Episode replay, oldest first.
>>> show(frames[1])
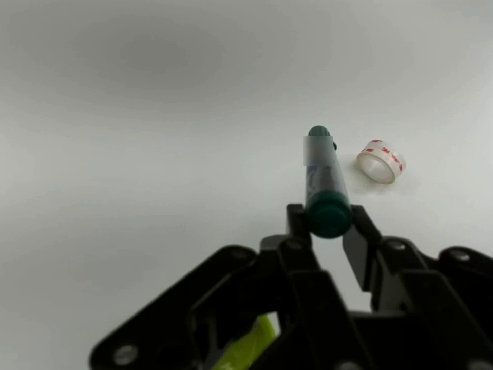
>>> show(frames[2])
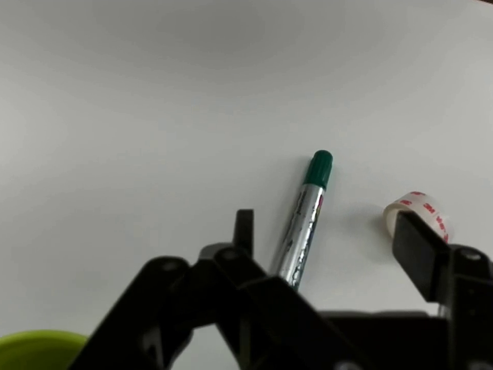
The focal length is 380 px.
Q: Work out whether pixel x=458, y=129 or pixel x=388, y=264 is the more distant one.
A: pixel x=458, y=129
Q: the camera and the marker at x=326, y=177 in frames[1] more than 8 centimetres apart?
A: yes
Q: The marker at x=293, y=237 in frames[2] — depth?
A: about 25.8 centimetres
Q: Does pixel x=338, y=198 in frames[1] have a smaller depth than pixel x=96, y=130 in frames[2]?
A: yes
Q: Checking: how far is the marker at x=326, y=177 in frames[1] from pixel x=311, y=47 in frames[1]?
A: about 30.6 centimetres
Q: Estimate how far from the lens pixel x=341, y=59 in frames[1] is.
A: about 43.3 centimetres
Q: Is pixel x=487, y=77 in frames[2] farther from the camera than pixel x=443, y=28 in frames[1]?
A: no
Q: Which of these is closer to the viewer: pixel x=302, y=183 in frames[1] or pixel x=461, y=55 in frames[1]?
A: pixel x=302, y=183 in frames[1]
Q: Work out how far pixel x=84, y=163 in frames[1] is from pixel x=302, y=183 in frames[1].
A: about 21.4 centimetres
